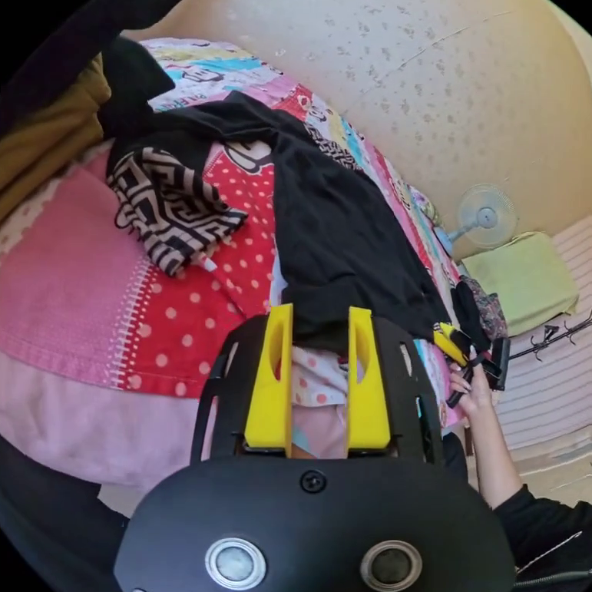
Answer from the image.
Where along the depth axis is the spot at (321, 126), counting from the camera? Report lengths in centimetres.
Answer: Close to 73.0 cm.
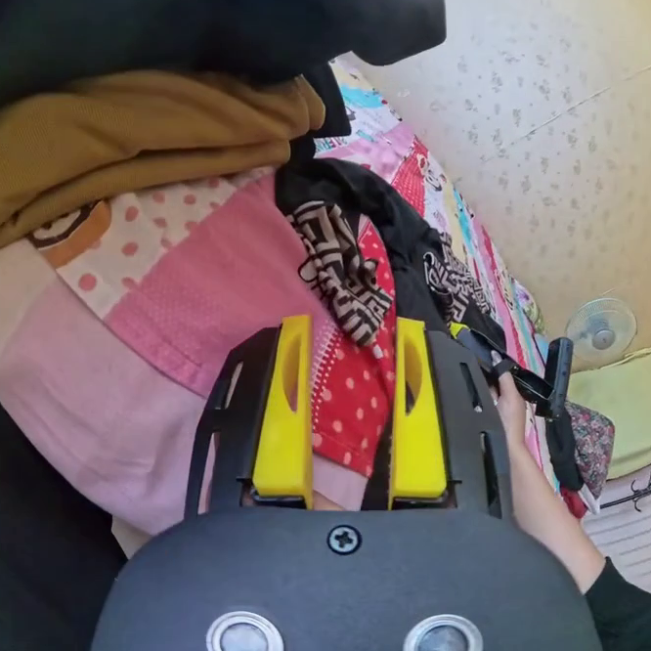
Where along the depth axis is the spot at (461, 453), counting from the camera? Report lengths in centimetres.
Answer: Close to 6.5 cm.
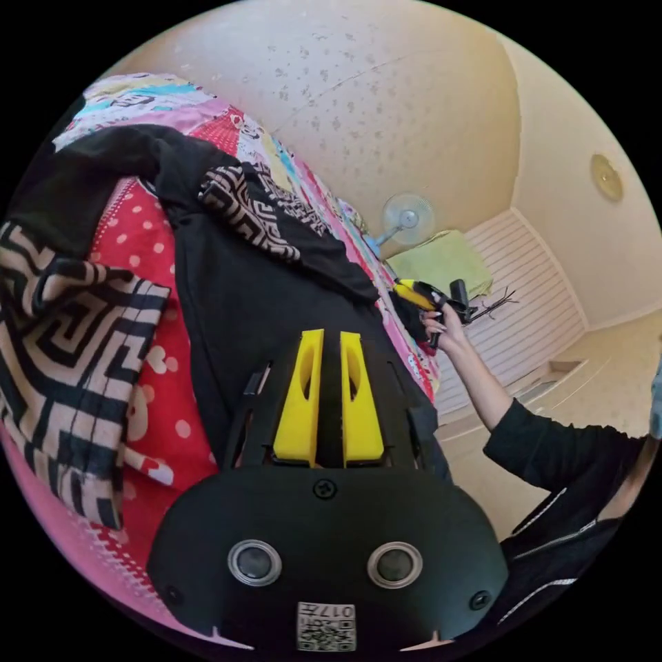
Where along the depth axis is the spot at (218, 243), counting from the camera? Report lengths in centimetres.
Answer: Close to 13.3 cm.
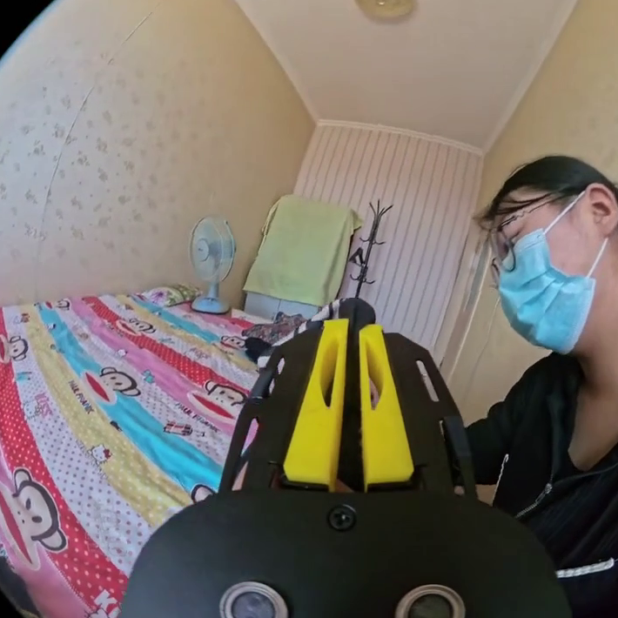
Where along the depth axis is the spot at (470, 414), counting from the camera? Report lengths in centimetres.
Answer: Close to 123.9 cm.
